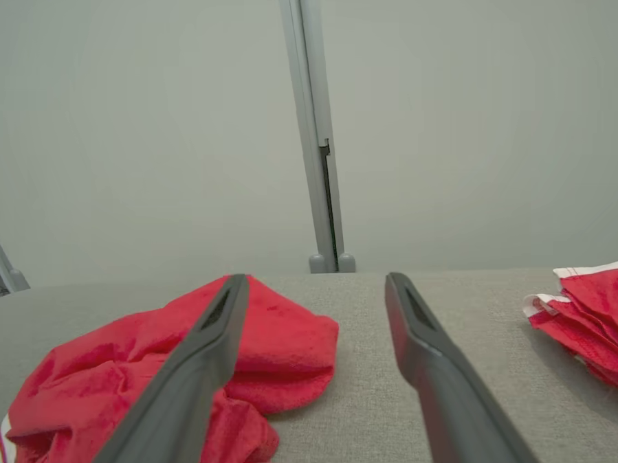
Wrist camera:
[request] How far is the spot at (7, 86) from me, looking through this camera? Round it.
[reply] About 31 inches
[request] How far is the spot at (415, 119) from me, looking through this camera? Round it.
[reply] About 26 inches
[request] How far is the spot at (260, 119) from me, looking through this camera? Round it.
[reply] About 28 inches
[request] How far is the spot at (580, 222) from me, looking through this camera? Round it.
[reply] About 26 inches
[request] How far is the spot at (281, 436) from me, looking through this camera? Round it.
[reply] About 9 inches
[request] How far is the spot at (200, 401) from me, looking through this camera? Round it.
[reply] About 3 inches
